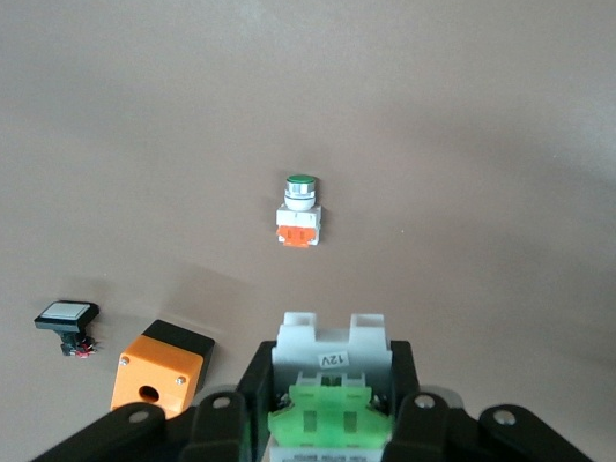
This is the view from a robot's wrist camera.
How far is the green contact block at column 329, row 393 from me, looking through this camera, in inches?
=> 5.3in
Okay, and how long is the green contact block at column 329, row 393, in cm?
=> 3.4cm
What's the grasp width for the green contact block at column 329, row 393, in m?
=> 0.019m
